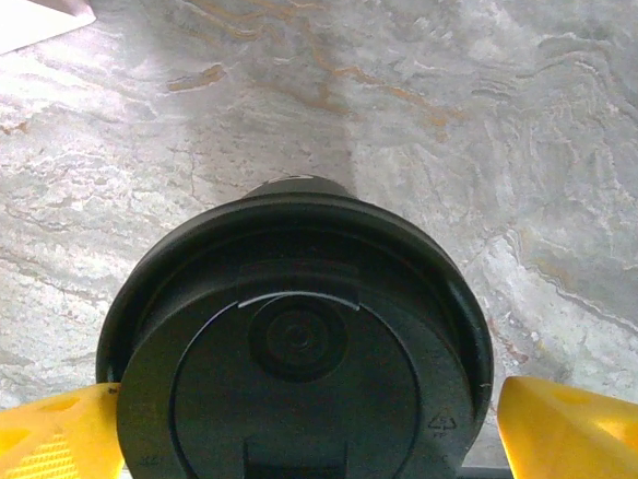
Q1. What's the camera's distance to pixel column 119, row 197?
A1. 19 cm

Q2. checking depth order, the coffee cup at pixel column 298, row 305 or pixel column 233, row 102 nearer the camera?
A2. The coffee cup at pixel column 298, row 305

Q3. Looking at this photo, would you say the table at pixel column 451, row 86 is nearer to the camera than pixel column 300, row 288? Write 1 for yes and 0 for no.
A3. 0

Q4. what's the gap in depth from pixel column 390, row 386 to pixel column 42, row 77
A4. 9 cm

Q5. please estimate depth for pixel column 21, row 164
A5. 18 cm

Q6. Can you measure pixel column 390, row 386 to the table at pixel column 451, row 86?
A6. 14 cm

